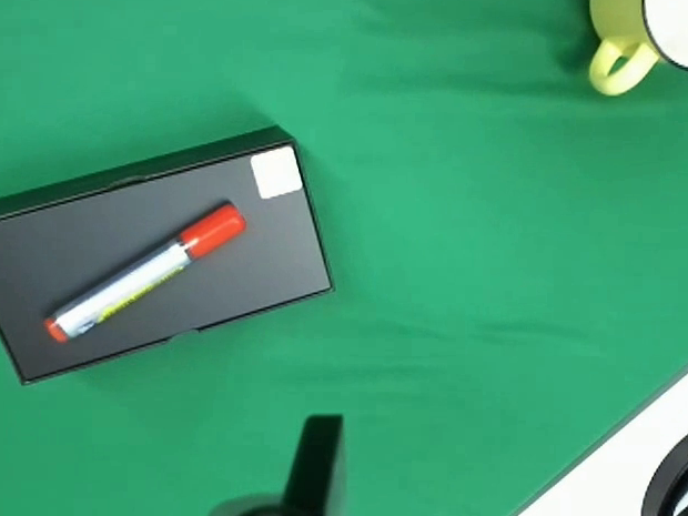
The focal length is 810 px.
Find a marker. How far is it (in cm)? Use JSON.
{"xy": [216, 229], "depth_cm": 48.3}
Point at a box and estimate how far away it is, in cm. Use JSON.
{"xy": [53, 238], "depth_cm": 47.3}
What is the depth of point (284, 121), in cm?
55.9
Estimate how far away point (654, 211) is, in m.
0.67
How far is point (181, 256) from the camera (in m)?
0.48
